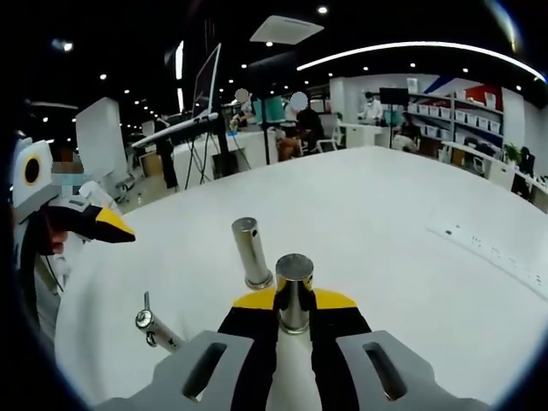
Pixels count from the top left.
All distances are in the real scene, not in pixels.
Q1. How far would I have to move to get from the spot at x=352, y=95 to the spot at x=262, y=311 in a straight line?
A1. About 639.4cm, straight-line.

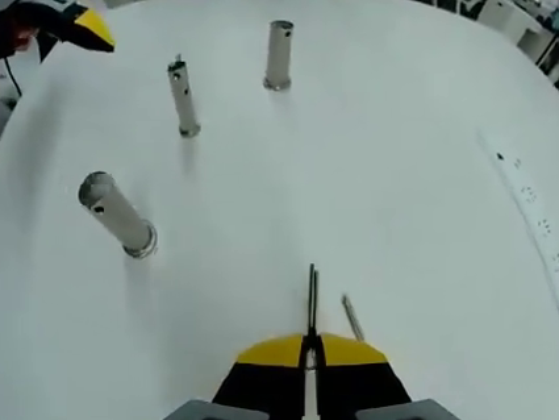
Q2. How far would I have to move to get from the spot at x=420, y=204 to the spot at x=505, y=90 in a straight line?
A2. About 36.7cm, straight-line.

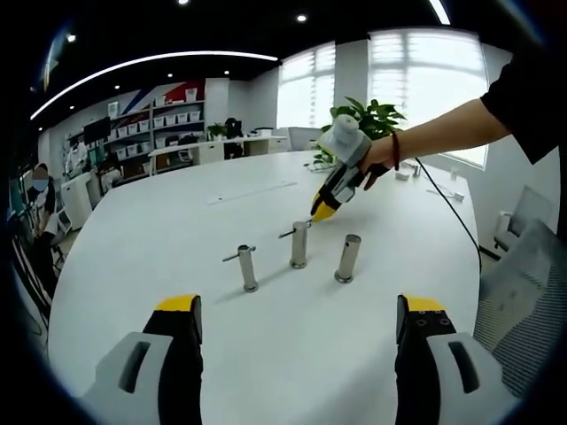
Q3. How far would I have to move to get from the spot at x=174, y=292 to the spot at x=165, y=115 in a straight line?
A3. About 551.7cm, straight-line.

